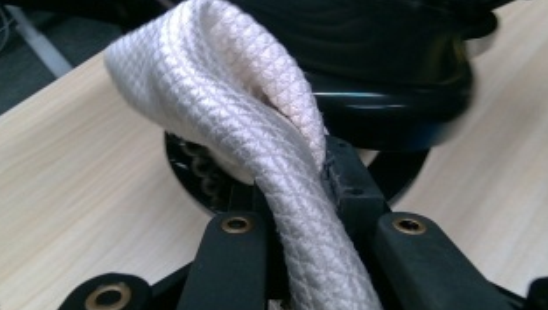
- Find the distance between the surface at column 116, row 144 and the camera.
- 40.1 cm
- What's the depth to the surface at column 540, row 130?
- 36.4 cm
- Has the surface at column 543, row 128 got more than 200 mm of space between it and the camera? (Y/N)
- Y
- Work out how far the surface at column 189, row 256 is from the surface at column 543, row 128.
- 35.1 cm
